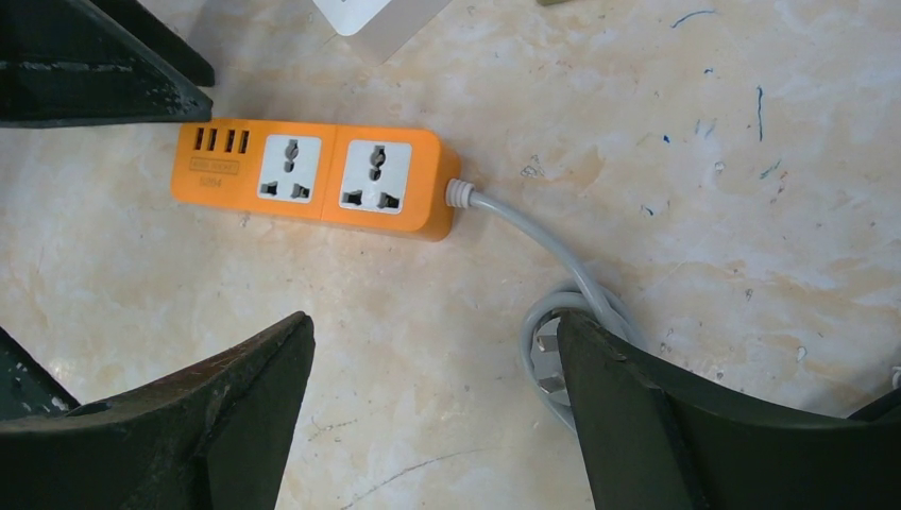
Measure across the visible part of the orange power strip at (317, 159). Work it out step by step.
True size ≈ 4.8 cm
Opposite edges: (309, 219), (323, 125)
Size in the image = √((323 - 309)² + (219 - 125)²) = 95 px
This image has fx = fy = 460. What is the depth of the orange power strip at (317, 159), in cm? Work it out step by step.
Distance = focal length · true size / size in the image = 460 · 4.8 / 95 = 23.2 cm
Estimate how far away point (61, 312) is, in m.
0.316
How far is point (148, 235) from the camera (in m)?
0.298
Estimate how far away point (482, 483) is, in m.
0.220
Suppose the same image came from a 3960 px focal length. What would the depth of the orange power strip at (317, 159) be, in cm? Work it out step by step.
Distance = focal length · true size / size in the image = 3960 · 4.8 / 95 = 200.1 cm
